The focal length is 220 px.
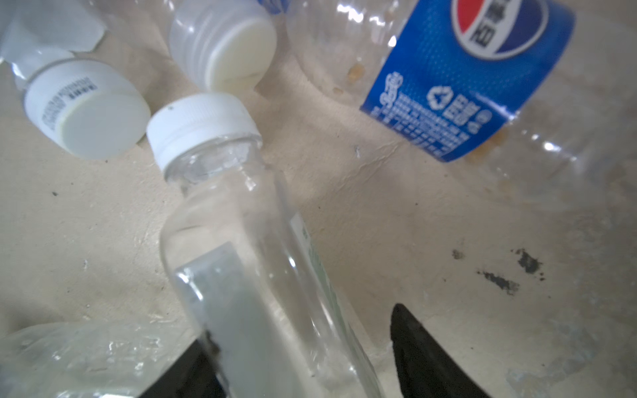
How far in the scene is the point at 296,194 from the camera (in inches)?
5.02

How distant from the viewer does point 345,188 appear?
12.6 centimetres

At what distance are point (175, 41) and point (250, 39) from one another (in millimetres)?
27

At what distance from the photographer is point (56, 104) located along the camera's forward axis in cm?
9.1

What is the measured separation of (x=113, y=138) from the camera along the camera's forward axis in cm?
11.2

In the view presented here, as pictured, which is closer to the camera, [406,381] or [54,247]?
[406,381]

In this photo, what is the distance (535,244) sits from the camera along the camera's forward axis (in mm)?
124

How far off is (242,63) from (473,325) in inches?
6.88

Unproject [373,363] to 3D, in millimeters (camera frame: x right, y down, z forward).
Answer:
(35, 93, 133)

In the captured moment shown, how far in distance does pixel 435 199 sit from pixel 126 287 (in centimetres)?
18.9

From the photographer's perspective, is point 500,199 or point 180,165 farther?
point 500,199

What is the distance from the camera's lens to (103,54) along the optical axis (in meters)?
0.13

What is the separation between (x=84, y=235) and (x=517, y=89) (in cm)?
21.6

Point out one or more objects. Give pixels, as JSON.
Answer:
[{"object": "clear white-capped bottle", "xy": [234, 221]}]

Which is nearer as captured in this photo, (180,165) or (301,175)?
(180,165)

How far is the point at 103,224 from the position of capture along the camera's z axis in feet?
0.44

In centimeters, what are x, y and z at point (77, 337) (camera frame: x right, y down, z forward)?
(-14.9, 8.2, 13.9)

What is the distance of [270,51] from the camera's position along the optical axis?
0.324ft
